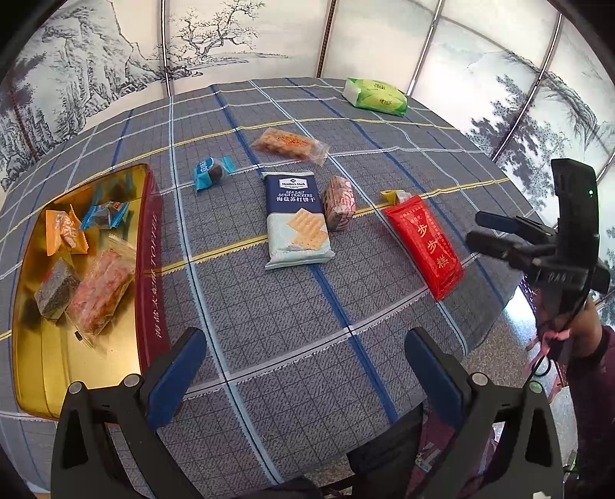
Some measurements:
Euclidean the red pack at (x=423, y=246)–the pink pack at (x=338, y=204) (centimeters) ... 9.7
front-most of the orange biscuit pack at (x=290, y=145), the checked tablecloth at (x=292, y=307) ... checked tablecloth
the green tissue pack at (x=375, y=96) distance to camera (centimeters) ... 41.2
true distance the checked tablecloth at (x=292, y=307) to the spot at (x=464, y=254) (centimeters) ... 22.8
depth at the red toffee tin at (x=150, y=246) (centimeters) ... 16.8
